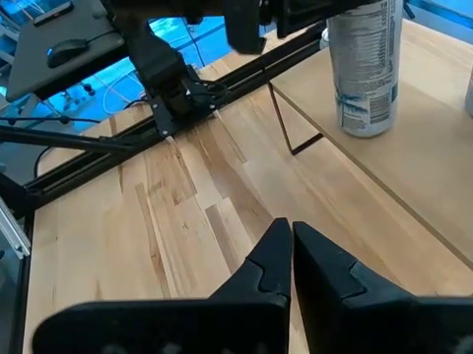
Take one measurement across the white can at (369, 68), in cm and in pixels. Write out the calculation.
Physical size ≈ 5.3 cm
Opposite edges: (333, 68), (397, 68)
Apparent size = 397 - 333 = 64 px
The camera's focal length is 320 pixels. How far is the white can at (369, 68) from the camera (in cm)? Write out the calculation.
Distance from the camera = focal length · physical size / apparent size = 320 · 5.3 / 64 = 26.5 cm
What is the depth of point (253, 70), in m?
0.700
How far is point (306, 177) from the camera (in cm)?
49.7
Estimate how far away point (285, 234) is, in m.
0.090
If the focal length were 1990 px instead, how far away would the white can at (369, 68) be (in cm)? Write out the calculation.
Distance from the camera = focal length · physical size / apparent size = 1990 · 5.3 / 64 = 164.8 cm
